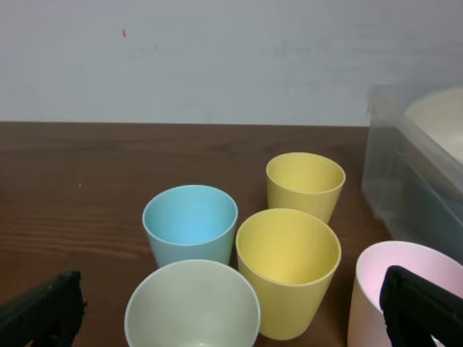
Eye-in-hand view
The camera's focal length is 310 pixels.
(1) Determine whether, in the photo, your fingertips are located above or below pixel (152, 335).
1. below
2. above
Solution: 2
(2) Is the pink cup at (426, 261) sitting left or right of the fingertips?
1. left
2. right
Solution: 2
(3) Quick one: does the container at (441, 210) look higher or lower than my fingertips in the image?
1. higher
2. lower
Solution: 1
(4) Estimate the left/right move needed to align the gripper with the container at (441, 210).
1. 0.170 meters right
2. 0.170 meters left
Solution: 1
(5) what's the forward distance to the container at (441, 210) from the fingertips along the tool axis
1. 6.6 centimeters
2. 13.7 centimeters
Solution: 2
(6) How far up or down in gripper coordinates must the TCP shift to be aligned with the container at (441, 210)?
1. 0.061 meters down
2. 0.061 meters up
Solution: 1
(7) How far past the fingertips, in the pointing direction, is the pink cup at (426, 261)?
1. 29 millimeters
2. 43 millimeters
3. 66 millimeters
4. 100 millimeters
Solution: 4
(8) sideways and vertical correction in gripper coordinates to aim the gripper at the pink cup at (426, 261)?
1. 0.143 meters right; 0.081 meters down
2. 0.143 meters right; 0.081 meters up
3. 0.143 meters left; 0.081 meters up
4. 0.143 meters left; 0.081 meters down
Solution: 1
